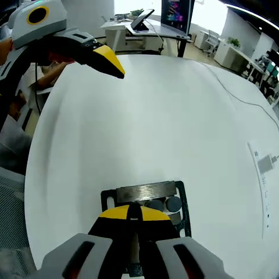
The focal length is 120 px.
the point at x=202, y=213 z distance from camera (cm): 17.1
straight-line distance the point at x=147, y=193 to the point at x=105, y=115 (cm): 18.5
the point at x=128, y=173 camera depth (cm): 20.0
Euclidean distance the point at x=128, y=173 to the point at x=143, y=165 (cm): 3.0
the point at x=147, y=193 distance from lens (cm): 14.6
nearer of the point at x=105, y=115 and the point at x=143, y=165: point at x=143, y=165
